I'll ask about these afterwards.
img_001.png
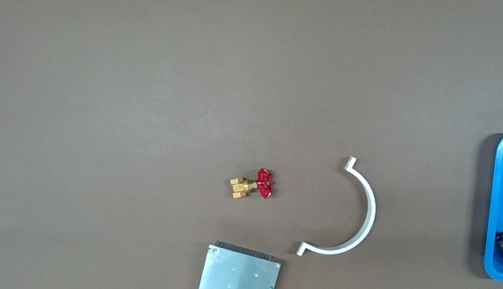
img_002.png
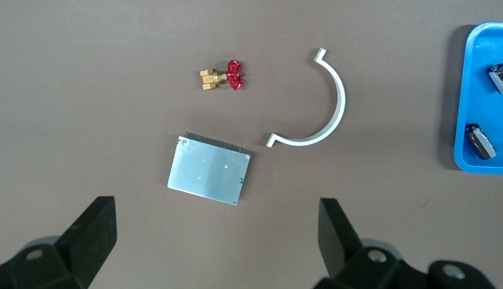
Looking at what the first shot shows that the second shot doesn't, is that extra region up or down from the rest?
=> Up.
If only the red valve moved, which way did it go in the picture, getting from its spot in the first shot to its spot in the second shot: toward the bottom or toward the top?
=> Toward the top.
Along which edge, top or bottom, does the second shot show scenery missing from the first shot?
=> Bottom.
